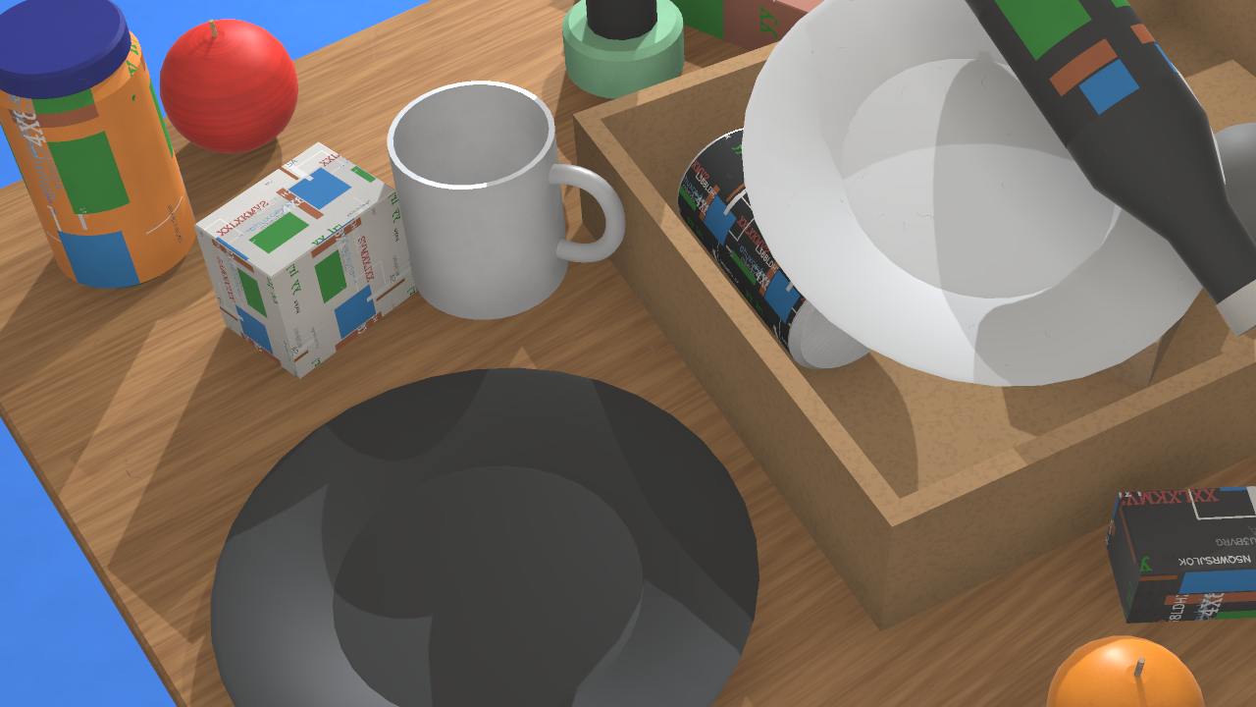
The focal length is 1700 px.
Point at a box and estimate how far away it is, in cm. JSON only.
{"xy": [307, 258], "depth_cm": 81.3}
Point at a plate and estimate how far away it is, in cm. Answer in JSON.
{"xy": [945, 203], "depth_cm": 80.8}
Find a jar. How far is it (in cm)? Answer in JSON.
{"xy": [91, 142], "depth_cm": 82.8}
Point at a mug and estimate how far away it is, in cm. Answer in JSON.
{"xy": [494, 223], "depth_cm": 82.9}
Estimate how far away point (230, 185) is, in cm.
95.8
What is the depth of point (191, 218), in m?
0.916
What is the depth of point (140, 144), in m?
0.849
